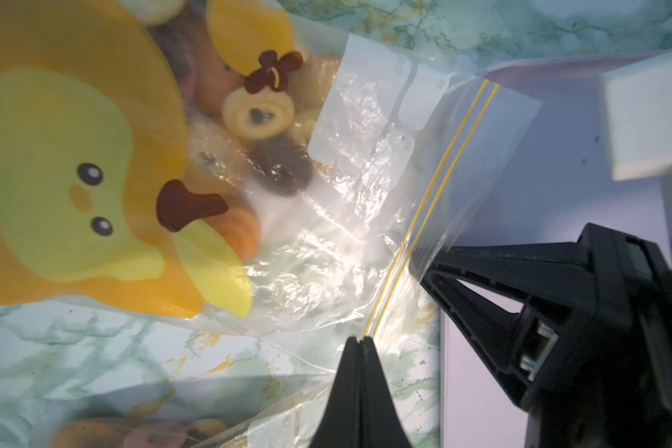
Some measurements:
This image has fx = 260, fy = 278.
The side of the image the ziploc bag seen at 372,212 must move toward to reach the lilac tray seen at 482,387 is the right.
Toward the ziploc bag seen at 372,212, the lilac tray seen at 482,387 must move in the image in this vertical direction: up.
